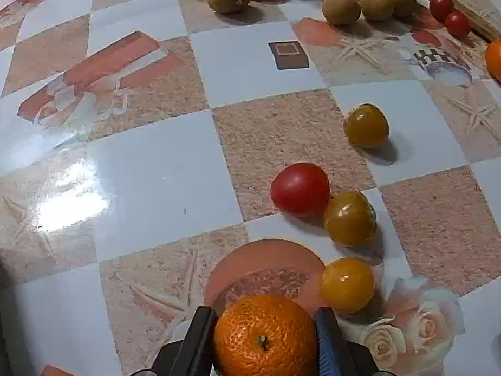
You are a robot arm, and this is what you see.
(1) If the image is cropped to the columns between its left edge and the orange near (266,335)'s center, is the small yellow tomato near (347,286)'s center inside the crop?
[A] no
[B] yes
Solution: [A] no
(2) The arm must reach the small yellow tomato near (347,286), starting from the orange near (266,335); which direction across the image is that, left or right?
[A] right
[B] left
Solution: [A] right
